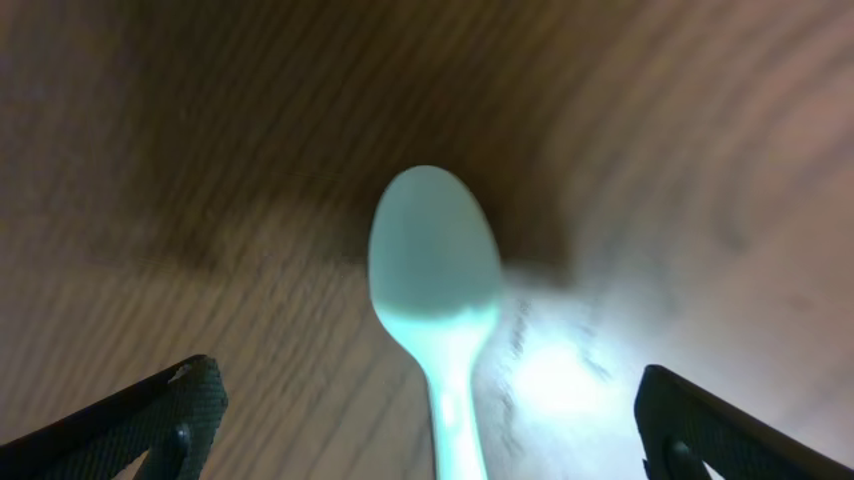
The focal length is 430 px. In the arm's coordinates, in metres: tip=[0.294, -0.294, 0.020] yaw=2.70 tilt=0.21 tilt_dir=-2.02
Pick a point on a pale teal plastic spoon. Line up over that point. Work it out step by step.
Pale teal plastic spoon: at (434, 266)
Where the gripper would land: (422, 349)
Gap right in the image ≈ 0.003 m
Gap up in the image ≈ 0.025 m
Image right, in the arm's axes = (cos(yaw), sin(yaw)) = (cos(2.70), sin(2.70)) = (-0.904, 0.427)
Image up, in the arm's axes = (-sin(yaw), cos(yaw)) = (-0.427, -0.904)
Move = gap right × image right + gap up × image up = 0.003 × (-0.904, 0.427) + 0.025 × (-0.427, -0.904) = (-0.013, -0.021) m
Target = tip + move = (0.294, -0.294) + (-0.013, -0.021) = (0.281, -0.315) m
Length of the move = √((-0.013)² + (-0.021)²) = 0.025 m
Lined up before moving (within 0.02 m)? 0.025 ≥ 0.02, so no
